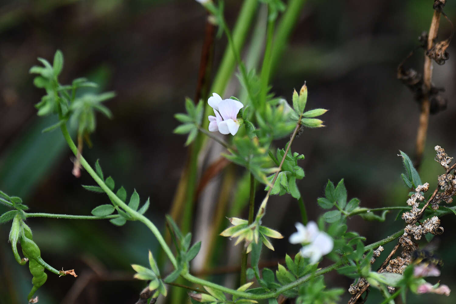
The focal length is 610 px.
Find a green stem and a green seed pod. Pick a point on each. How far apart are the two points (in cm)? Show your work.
Green stem: pixel (291, 284), depth ≈ 14.7 cm
Green seed pod: pixel (15, 239), depth ≈ 14.7 cm
Gap across the image ≈ 6.8 cm
Depth gap = 14.7 - 14.7 = 0.0 cm
Total distance = sqrt(gap across the image^2 + depth gap^2) = sqrt(6.8^2 + 0.0^2) = 6.8 cm
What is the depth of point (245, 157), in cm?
13.7
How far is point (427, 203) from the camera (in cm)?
15.2
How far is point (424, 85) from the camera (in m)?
0.206
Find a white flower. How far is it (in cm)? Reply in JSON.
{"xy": [312, 241], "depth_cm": 12.8}
